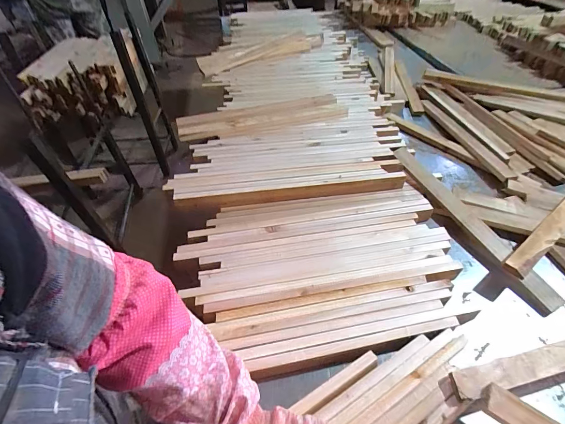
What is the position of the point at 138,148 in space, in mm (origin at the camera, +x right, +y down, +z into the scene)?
(-938, -414, 2072)

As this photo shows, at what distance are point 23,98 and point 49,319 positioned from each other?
1.594m

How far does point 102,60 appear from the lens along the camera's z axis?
1.577 metres

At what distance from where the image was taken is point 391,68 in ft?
4.329

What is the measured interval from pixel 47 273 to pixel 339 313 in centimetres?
42.0

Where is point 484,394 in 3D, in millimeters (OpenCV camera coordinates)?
(281, 254, 407)

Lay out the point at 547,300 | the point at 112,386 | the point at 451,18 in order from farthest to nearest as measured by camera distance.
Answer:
the point at 451,18
the point at 547,300
the point at 112,386

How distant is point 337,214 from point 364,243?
94 mm

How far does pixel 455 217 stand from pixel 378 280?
0.881 feet

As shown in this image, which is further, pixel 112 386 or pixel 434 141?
pixel 434 141

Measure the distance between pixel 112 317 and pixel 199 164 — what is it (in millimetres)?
526

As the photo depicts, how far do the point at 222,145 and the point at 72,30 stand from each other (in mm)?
1835

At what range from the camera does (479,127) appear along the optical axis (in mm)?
932

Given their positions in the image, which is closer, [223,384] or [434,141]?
[223,384]

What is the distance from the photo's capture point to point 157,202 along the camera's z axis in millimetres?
1788

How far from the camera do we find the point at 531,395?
1.467 ft

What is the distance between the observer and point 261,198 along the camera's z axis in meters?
0.701

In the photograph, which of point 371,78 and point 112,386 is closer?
point 112,386

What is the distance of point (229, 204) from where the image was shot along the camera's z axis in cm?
69.8

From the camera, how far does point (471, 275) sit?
59.5 centimetres

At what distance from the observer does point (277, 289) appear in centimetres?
55.0

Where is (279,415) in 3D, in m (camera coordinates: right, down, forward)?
(-0.003, 0.257, 0.387)

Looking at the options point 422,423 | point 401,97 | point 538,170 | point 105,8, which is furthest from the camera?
point 105,8
